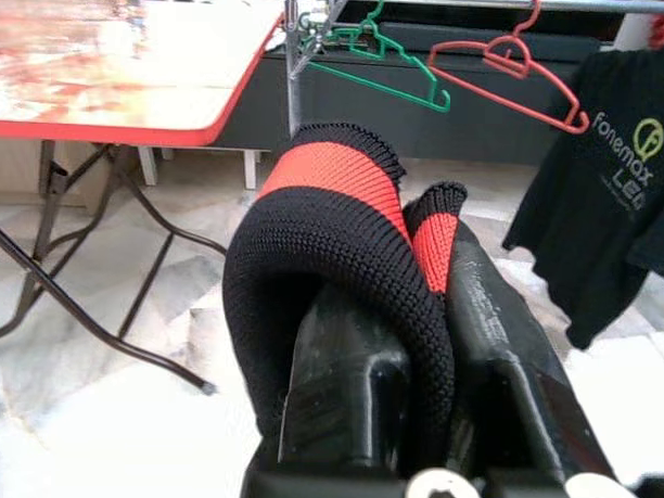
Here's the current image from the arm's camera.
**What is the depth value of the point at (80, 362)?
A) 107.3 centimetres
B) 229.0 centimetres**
A

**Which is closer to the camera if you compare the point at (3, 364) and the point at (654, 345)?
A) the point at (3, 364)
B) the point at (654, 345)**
A

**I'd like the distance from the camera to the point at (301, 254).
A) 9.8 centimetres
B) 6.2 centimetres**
B

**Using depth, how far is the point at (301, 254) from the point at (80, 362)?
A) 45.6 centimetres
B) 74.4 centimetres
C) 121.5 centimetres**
C

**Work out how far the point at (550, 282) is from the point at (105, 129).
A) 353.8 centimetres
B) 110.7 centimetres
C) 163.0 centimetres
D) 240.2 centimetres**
B

